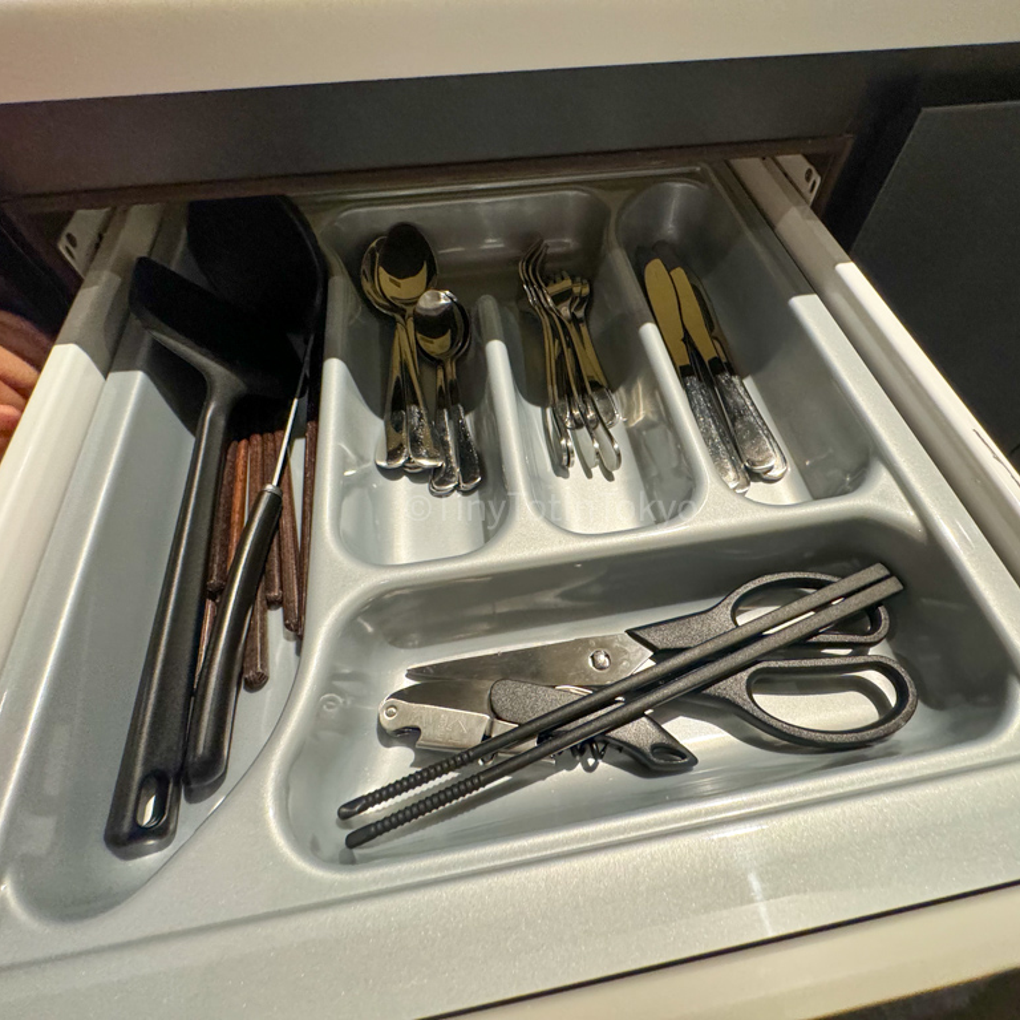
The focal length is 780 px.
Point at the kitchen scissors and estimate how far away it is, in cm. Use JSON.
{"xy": [615, 658], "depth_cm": 32.1}
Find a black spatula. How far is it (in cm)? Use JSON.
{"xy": [183, 593], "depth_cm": 31.0}
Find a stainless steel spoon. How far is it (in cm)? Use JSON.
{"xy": [403, 294], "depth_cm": 44.0}
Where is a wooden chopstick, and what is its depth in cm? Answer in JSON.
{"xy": [259, 612], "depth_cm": 32.7}
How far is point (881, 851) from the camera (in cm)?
24.2
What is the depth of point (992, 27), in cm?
29.9
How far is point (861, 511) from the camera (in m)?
0.317
